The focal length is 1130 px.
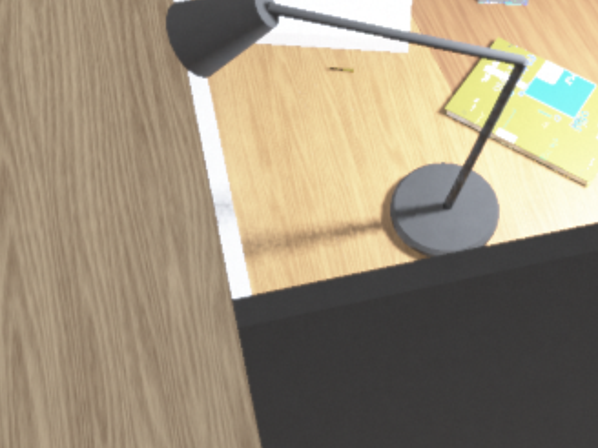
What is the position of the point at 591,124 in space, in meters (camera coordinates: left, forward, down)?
(-0.376, 1.423, -0.127)

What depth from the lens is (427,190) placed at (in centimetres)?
137.9

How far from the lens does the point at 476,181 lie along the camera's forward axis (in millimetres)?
1382

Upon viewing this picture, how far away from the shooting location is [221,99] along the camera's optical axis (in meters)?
1.484

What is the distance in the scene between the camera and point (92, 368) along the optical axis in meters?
2.204

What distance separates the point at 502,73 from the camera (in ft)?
4.826

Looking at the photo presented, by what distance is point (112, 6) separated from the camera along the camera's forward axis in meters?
2.668

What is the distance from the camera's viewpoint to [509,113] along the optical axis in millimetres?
1437

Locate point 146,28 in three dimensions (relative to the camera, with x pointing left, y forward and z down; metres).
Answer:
(0.349, 2.630, -0.451)

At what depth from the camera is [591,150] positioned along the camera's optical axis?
4.604ft

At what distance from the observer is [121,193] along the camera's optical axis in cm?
240.2
